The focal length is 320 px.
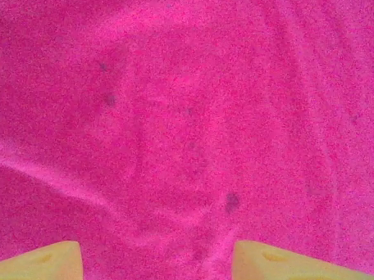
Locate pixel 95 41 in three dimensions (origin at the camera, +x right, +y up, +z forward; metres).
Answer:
(-0.047, 0.051, 0.161)

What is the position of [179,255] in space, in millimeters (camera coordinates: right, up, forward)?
(-5, -76, 211)

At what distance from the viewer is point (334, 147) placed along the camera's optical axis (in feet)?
0.877

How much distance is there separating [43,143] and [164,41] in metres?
0.086

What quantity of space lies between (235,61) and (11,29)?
12.9 centimetres

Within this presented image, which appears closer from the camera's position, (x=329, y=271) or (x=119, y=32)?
(x=329, y=271)

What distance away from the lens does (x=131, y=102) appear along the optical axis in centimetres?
17.6

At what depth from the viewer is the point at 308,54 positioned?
0.236 metres

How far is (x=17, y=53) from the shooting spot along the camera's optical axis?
0.144 meters

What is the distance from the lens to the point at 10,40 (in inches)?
5.56

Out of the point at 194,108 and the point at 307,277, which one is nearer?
the point at 307,277

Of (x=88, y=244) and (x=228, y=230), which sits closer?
(x=88, y=244)

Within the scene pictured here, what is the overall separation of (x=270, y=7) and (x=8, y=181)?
187 mm

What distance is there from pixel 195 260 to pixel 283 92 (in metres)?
0.130

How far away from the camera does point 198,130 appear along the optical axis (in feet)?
0.661

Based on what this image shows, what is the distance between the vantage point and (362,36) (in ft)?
0.851

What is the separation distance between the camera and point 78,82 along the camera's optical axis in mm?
160
